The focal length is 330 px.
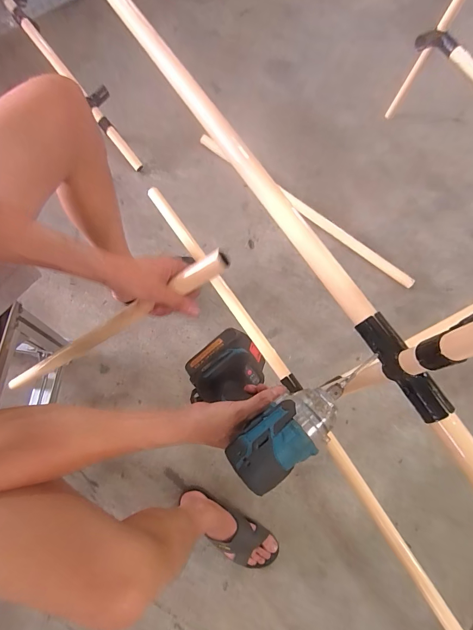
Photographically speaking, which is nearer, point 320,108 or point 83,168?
point 83,168

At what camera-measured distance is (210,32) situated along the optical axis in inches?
50.48

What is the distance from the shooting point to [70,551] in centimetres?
28.5

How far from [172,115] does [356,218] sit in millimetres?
671

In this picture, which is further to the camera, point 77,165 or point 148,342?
point 148,342

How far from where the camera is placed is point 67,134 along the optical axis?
0.511 metres

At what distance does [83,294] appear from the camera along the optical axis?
900 millimetres

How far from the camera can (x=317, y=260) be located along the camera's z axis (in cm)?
43.3

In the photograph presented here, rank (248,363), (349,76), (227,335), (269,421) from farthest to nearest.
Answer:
(349,76) > (227,335) > (248,363) > (269,421)

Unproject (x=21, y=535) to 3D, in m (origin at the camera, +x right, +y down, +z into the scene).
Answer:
(-0.214, 0.221, 0.282)

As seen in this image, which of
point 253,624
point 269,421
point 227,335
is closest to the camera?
point 269,421

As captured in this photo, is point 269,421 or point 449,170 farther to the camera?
point 449,170

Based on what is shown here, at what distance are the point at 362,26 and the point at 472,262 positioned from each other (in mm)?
934

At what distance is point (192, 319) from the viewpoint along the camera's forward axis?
90.4 cm

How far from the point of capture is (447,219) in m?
1.114

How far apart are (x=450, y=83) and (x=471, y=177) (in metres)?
0.291

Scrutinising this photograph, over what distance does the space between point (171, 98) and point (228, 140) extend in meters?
0.826

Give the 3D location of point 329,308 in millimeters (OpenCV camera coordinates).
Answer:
(237, -1, 939)

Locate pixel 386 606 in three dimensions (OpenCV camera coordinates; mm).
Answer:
(311, 623, 663)

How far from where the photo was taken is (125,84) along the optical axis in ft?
3.943

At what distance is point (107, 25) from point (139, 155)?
0.472 m

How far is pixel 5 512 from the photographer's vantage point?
0.957 feet

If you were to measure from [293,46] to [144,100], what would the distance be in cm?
60.4
